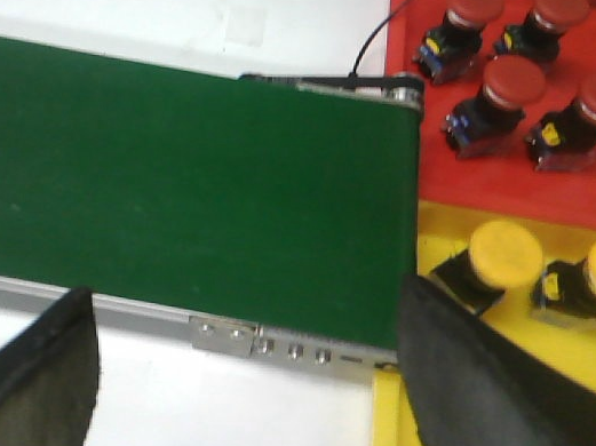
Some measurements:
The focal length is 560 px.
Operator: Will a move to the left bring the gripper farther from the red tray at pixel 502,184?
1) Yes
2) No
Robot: 1
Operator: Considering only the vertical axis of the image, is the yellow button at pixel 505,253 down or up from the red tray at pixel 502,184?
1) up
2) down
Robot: 2
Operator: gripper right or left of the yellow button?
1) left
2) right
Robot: 1
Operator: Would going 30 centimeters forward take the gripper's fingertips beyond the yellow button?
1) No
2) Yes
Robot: 2
